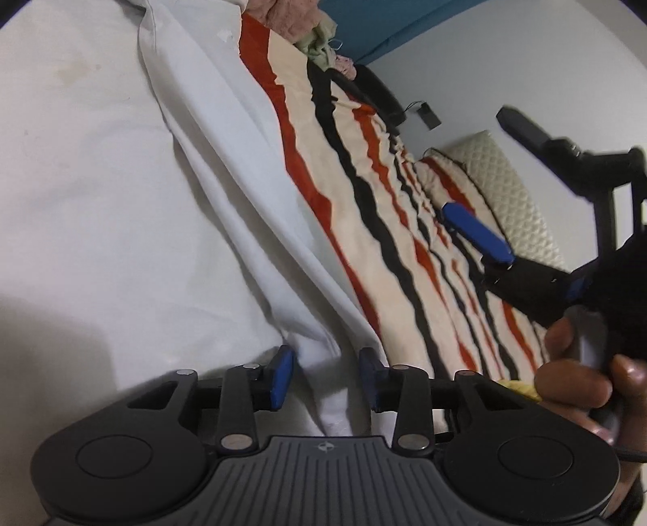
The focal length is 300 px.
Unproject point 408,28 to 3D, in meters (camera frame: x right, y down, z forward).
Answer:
(0.566, -1.732, 1.460)

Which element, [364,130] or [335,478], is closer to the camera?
[335,478]

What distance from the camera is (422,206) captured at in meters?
0.88

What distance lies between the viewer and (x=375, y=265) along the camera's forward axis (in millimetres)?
322

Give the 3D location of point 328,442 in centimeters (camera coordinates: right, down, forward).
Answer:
(0.1, 3.6, 6.2)

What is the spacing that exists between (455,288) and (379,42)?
1844 mm

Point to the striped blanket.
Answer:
[404, 227]

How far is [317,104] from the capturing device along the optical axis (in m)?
0.47

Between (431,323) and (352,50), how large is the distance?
199.6 centimetres

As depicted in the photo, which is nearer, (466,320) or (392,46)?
(466,320)

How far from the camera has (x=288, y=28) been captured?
2.804 feet

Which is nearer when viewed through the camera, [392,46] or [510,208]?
[510,208]

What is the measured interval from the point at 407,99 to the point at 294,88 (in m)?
1.55

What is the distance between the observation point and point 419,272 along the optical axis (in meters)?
0.49

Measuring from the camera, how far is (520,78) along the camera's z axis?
1.20 metres

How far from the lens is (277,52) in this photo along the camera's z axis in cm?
42.0

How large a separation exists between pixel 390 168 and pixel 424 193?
495 millimetres

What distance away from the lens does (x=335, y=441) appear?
0.06 m
